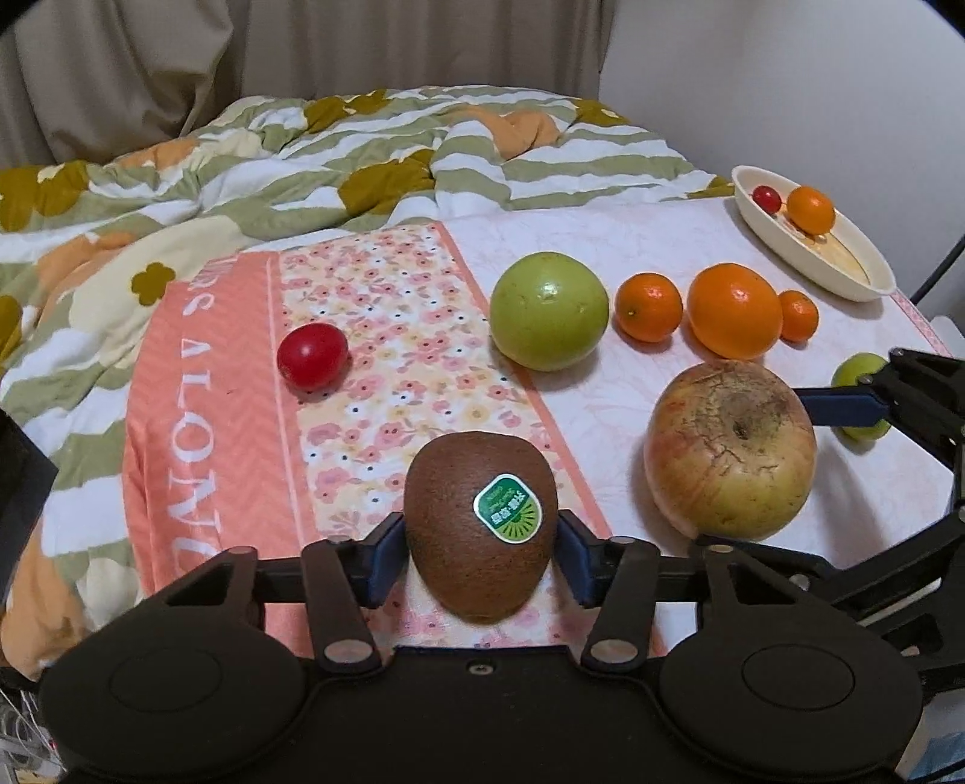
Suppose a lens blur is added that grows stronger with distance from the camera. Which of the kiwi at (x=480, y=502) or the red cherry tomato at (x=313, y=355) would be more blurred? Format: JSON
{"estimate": "the red cherry tomato"}
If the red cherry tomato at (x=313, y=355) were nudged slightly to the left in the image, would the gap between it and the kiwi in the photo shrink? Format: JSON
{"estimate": "no"}
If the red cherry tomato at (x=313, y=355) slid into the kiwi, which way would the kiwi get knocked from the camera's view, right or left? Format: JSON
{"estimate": "right"}
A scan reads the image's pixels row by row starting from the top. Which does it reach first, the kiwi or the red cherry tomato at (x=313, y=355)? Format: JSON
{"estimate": "the red cherry tomato"}
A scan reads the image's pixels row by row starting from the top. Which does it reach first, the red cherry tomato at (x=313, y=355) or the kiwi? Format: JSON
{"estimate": "the red cherry tomato"}
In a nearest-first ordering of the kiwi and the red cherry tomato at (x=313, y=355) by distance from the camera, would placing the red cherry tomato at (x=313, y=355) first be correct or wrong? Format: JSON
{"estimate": "wrong"}
